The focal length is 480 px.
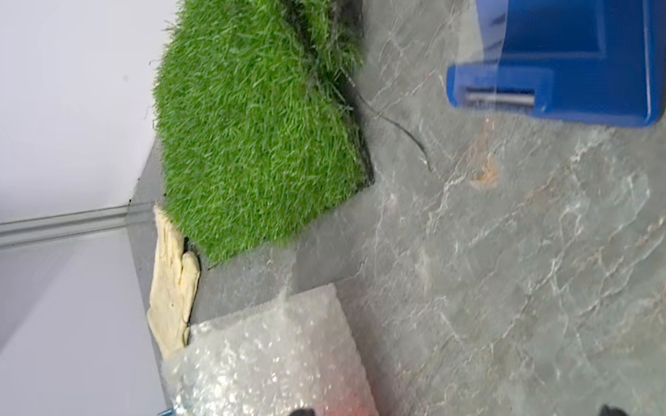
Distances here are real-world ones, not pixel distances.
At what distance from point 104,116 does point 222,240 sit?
1.059 feet

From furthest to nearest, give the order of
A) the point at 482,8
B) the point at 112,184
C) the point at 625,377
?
the point at 112,184 → the point at 625,377 → the point at 482,8

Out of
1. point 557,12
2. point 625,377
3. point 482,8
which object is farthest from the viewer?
point 625,377

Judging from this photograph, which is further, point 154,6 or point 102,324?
point 102,324

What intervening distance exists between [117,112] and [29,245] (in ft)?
1.12

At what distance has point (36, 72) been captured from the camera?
60.6 centimetres

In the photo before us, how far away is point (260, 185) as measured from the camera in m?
0.40

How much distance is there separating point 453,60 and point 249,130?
179 millimetres

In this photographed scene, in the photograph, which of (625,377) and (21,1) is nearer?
(625,377)

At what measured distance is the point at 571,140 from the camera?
0.617ft

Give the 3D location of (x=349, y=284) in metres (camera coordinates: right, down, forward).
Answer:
(0.015, 0.050, 0.356)

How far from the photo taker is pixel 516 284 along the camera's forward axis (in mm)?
226

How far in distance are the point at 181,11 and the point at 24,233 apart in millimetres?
643

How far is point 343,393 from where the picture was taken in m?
0.33

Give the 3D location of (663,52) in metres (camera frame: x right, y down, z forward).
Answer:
(0.114, -0.050, 0.142)

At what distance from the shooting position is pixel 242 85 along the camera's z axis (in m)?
0.36

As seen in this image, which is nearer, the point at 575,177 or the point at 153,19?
the point at 575,177

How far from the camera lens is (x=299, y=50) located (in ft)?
0.98

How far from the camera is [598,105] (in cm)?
13.5

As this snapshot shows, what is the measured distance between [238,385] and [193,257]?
0.34 metres

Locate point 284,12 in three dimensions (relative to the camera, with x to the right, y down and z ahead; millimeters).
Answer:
(-26, -111, 297)

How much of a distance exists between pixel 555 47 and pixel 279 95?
0.21 m

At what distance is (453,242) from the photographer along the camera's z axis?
0.851 ft
